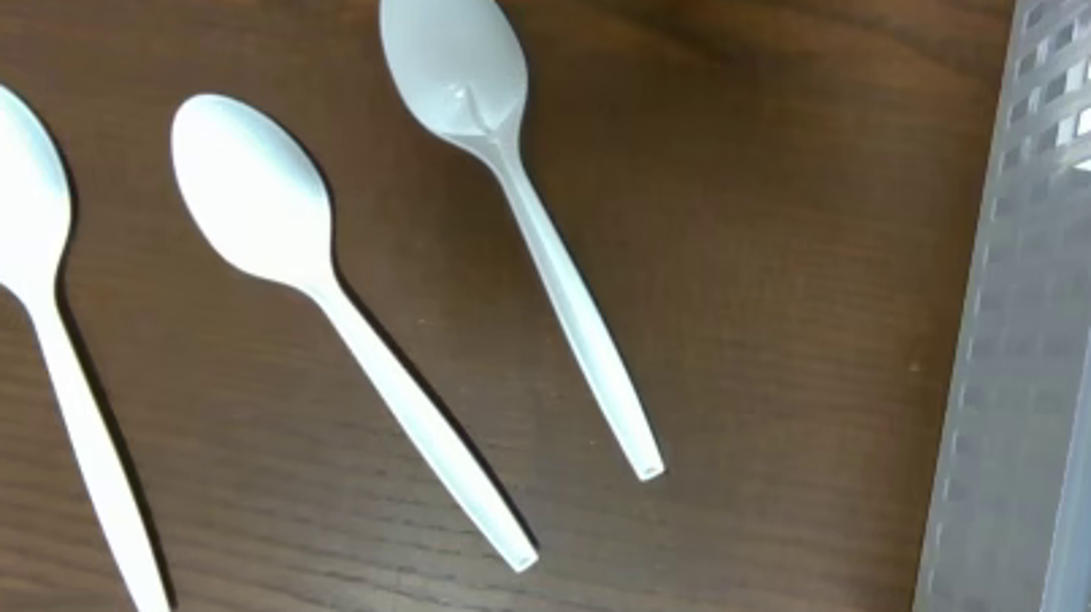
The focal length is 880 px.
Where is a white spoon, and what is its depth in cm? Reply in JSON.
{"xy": [250, 177], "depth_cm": 25.5}
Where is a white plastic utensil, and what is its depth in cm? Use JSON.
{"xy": [1, 188], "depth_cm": 25.4}
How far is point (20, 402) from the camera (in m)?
0.257
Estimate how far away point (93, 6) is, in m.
0.254
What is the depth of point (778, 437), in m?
0.262
